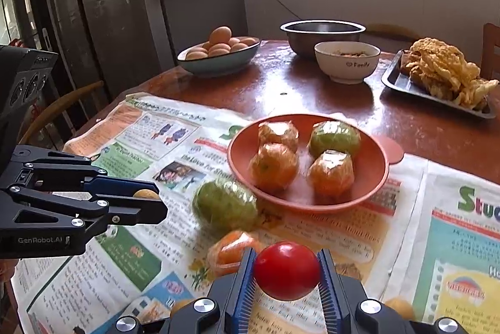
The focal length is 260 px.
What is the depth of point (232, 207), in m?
0.190
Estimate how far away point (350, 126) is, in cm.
24.7
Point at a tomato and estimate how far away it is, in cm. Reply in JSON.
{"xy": [287, 271], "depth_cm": 10.3}
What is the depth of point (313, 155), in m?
0.248
